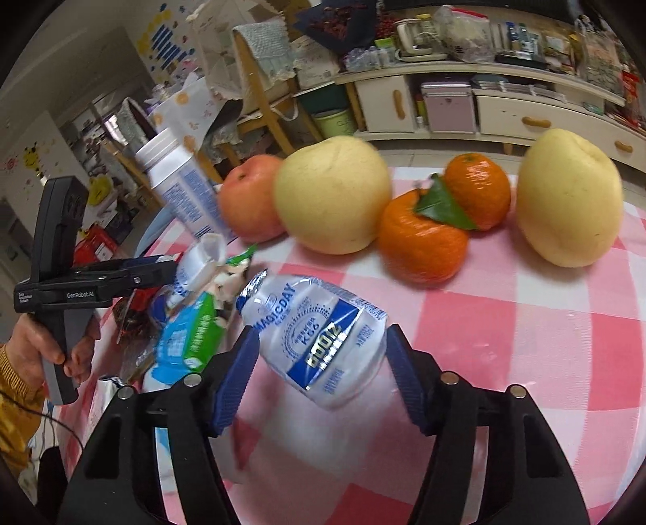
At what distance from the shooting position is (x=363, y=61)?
809 mm

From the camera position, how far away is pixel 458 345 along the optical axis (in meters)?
0.11

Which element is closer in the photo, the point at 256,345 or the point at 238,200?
the point at 256,345

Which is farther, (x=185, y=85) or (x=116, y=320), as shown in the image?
(x=185, y=85)

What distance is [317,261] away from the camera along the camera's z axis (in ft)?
0.61

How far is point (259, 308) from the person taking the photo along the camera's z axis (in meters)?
0.12

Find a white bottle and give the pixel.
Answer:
[178, 186]

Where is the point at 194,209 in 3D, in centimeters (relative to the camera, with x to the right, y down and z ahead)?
(-12.4, -5.5, 20.9)

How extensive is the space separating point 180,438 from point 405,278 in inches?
5.48

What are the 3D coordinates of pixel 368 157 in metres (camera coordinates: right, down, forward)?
(0.025, -0.065, 0.134)

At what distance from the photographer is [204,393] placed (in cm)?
6.8

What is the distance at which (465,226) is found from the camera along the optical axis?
116 mm

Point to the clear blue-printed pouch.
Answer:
(319, 331)

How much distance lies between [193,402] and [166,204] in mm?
200

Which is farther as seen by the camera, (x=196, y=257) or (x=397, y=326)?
(x=196, y=257)

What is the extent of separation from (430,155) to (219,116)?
1140 millimetres

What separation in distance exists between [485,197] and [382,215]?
0.07m

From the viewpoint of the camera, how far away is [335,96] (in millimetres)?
1087

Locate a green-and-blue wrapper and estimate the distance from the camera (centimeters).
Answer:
[190,335], 13.2 centimeters

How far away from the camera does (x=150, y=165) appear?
0.17 metres
